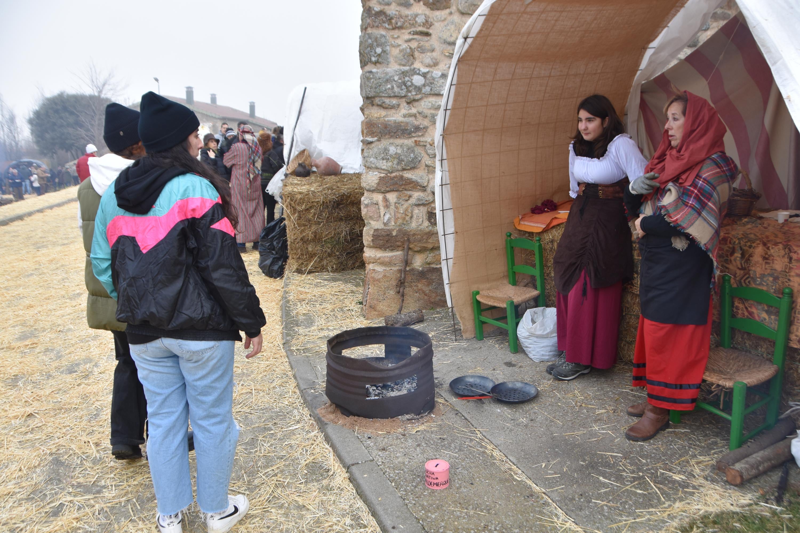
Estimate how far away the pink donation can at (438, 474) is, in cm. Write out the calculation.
Edge pixels: (437, 459), (437, 489)
True size ≈ 14.6 cm
Size in the image = 489 - 459 = 30 px
Focal length ≈ 540 px
Distance from the camera = focal length × true size / size in the image = 540 × 14.6 / 30 = 262.8 cm
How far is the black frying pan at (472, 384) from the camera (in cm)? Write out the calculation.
Edge pixels: (449, 384), (495, 384)
True size ≈ 31.8 cm
Size in the image = 495 - 449 = 46 px
Distance from the camera = focal length × true size / size in the image = 540 × 31.8 / 46 = 373.3 cm
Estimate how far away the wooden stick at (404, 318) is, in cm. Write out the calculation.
Edge pixels: (384, 323), (423, 315)
True size ≈ 36.8 cm
Size in the image = √((423 - 384)² + (323 - 315)²) = 40 px
Distance from the camera = focal length × true size / size in the image = 540 × 36.8 / 40 = 496.8 cm
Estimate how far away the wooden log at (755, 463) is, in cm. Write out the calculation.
Edge pixels: (726, 479), (790, 447)
True size ≈ 33.1 cm
Size in the image = √((790 - 726)² + (479 - 447)²) = 72 px
Distance from the camera = focal length × true size / size in the image = 540 × 33.1 / 72 = 248.2 cm
